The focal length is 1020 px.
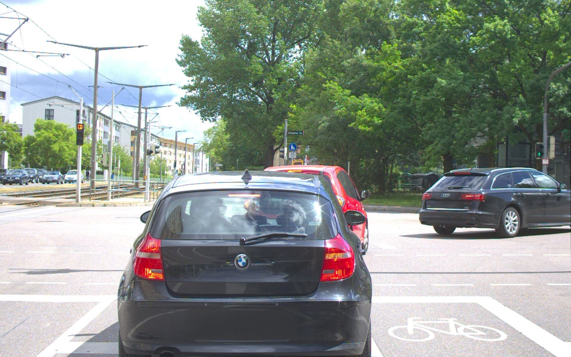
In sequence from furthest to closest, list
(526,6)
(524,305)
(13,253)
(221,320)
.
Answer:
(526,6), (13,253), (524,305), (221,320)

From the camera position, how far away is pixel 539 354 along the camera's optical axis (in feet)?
26.8

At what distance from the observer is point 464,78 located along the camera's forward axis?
4112 cm

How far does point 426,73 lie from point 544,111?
1111 cm

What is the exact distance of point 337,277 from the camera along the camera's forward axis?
20.9 feet

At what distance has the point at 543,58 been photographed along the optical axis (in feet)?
145

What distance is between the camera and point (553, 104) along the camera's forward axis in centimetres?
4128

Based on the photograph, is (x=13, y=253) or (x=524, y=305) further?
(x=13, y=253)

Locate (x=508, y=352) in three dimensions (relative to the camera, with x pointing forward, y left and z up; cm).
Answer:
(819, -181, -142)

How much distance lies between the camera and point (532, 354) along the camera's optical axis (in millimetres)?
8178

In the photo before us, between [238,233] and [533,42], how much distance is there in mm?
38109

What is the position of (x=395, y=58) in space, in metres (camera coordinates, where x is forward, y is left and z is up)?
(51.33, -5.65, 5.83)

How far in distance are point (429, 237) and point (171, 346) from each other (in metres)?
15.4

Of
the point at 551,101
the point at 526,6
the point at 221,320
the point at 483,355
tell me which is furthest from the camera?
the point at 526,6

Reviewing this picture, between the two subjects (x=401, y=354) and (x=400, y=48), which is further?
(x=400, y=48)

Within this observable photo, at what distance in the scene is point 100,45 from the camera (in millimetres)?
67899

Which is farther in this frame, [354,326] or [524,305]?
[524,305]

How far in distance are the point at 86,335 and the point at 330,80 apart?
1957 inches

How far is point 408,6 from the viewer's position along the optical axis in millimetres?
54095

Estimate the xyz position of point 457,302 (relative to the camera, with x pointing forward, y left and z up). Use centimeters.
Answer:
(1105, -188, -138)

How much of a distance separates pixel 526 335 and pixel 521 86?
41.9m

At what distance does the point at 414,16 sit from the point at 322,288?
1914 inches

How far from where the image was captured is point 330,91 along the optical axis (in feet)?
196
